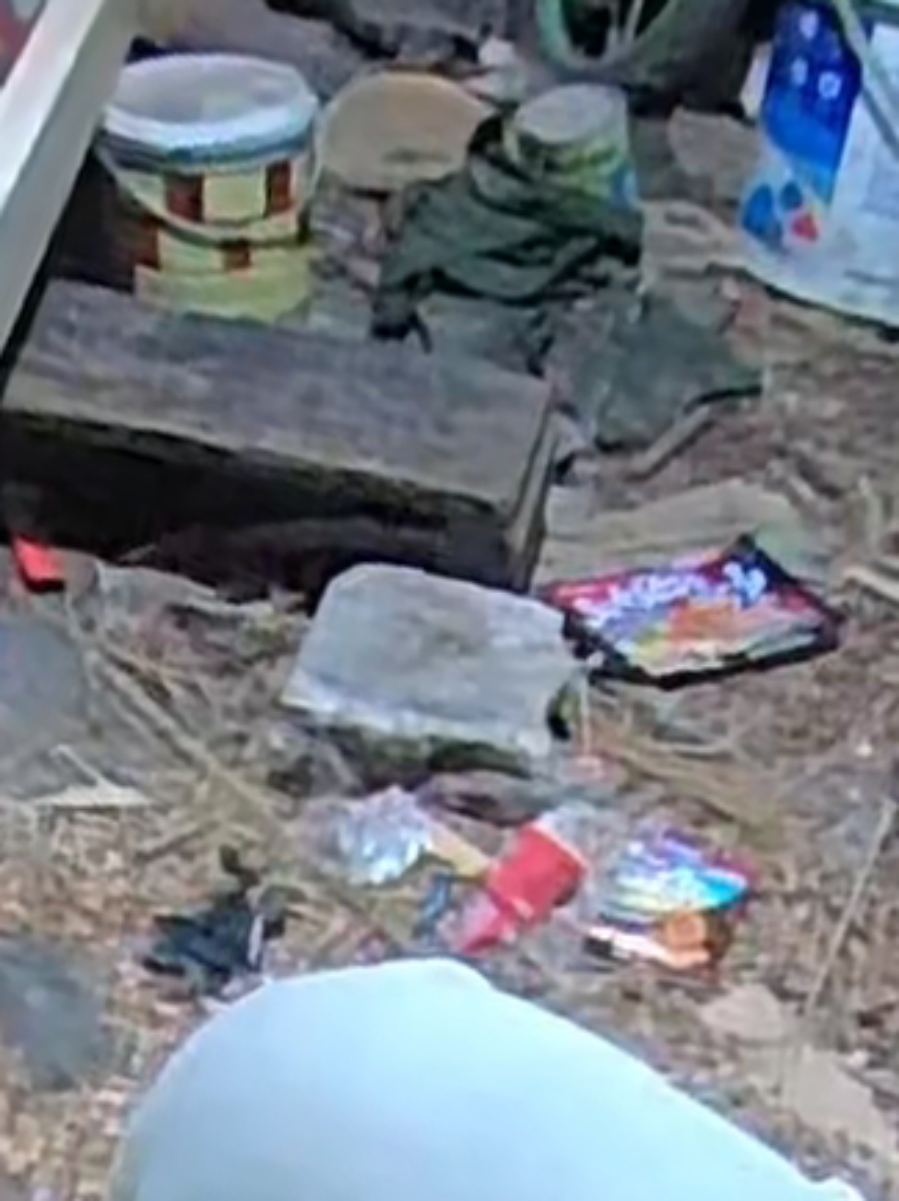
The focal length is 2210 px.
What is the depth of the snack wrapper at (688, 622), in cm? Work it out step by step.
Edges: (540, 588), (838, 629)
Physical span ≈ 21.8 cm
Span in pixels = √((838 - 540)² + (629 - 588)²) = 301 px
Depth = focal length · physical span / span in pixels = 2210 · 21.8 / 301 = 160.1 cm
